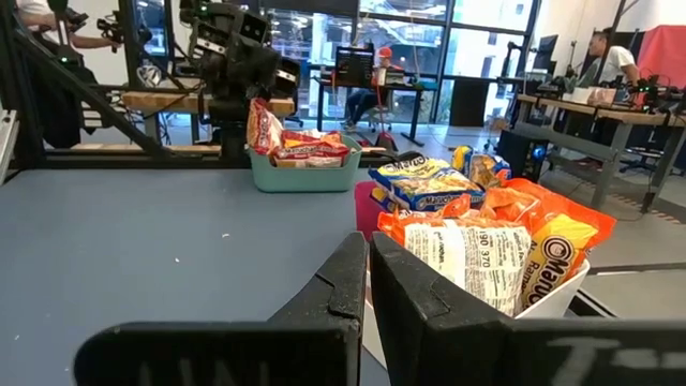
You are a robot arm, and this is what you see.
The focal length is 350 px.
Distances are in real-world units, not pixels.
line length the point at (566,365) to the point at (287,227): 19 in.
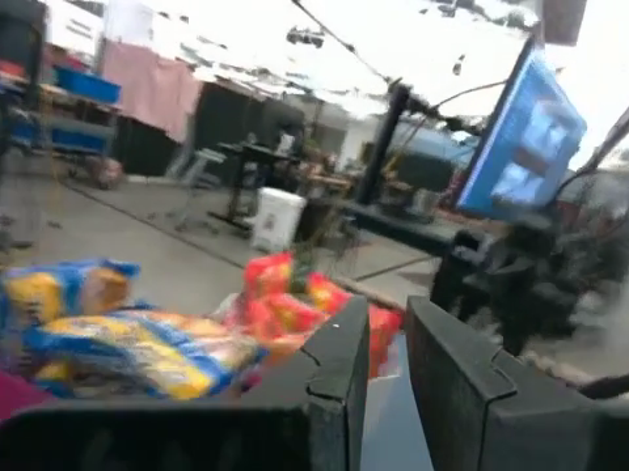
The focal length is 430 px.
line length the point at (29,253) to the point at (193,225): 72 in.
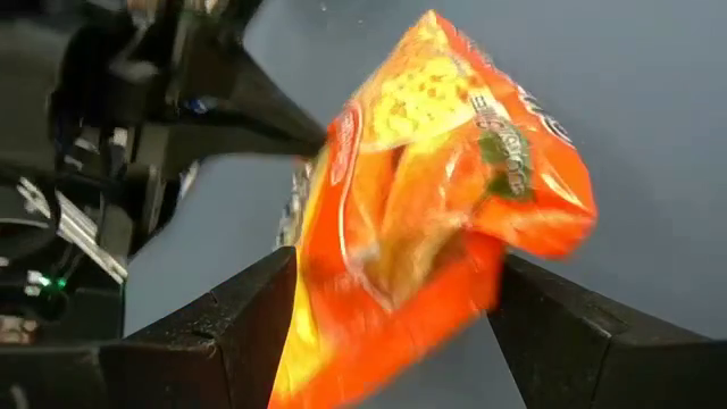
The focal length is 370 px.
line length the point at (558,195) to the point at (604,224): 2 in.
